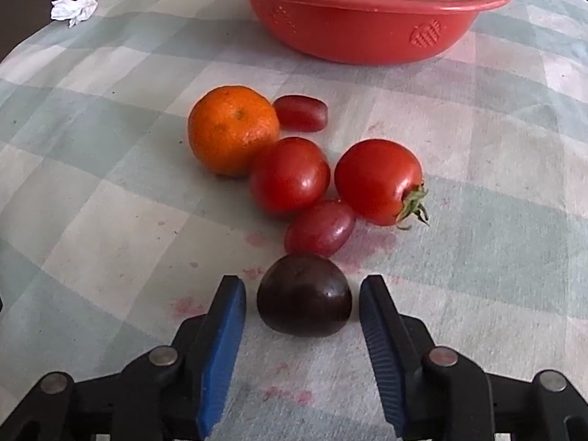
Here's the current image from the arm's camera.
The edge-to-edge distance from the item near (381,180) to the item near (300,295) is 2.6 centimetres.
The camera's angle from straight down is 34°.
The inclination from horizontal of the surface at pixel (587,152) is 0°.
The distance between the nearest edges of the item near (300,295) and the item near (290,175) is 2.3 centimetres.
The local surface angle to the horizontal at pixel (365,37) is 64°.
